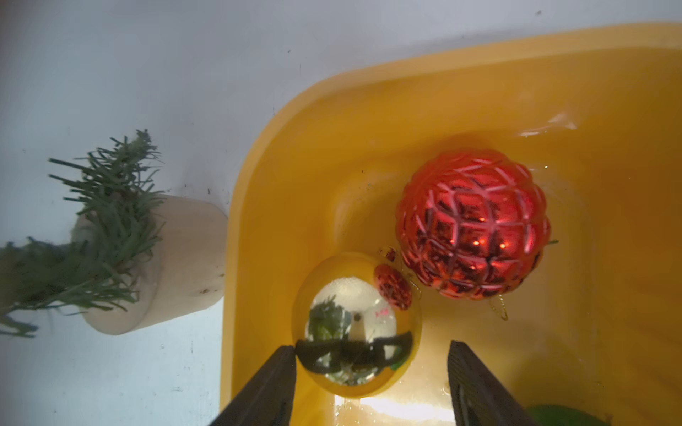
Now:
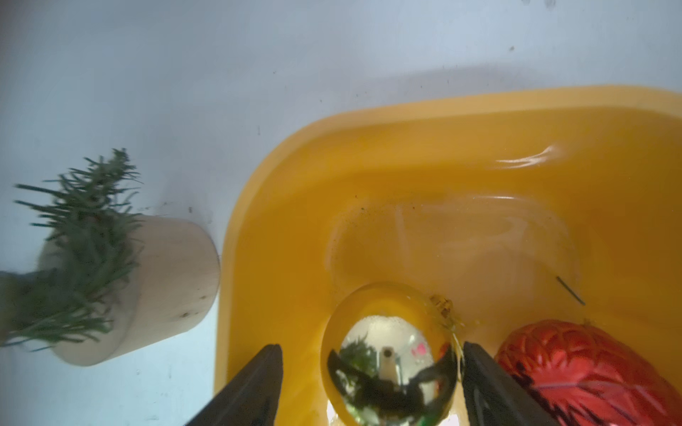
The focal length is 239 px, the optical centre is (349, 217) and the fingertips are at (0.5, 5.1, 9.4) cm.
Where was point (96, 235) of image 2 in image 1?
[122, 210]
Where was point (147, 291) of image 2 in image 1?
[169, 265]
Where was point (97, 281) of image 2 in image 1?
[124, 254]
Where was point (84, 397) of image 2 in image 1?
[114, 366]
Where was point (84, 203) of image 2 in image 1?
[110, 180]
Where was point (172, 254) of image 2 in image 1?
[192, 231]
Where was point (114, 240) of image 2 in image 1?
[138, 215]
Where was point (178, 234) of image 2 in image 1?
[197, 212]
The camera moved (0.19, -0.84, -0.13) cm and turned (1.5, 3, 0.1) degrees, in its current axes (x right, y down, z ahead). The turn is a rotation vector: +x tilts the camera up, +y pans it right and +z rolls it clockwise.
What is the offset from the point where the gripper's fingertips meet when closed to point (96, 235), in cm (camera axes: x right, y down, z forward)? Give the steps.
In image 1: (122, 210)
Lens distortion: small, but non-square pixels can throw off triangulation
Estimated depth ≈ 11.4 cm
Right of the camera = (x - centre x) × depth / focal length = (96 - 349) × 11.4 / 239 = -12.1 cm
Down from the camera = (y - centre y) × depth / focal length = (235 - 217) × 11.4 / 239 = 0.9 cm
Offset = (right, down, depth) - fingertips = (-12.1, 0.9, 11.4) - (0.5, 5.1, 9.4) = (-12.6, -4.2, 2.0) cm
Would closing now pinch that exact spot? no
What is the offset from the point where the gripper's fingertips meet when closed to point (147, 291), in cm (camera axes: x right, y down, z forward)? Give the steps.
In image 1: (169, 265)
Lens distortion: small
Corrected for the turn = (169, 265) rotated by (-1.5, -3, -0.1) degrees = (148, 274)
Shift in y = 274 - 291 = -17 px
Pixels from centre = 274 - 217 = 57 px
Depth = (focal length × move down - pixels from centre × move ahead) / shift = (239 × (-0.84) - 57 × (-0.13)) / (-17) = (-200.76 - (-7.41)) / (-17) = -193.35 / (-17) = 11.4 cm
Right of the camera ≈ -9.7 cm
Down from the camera ≈ 3.3 cm
Offset = (right, down, depth) - fingertips = (-9.7, 3.3, 11.4) - (0.5, 5.1, 9.4) = (-10.2, -1.8, 2.0) cm
Would closing now pinch that exact spot? no
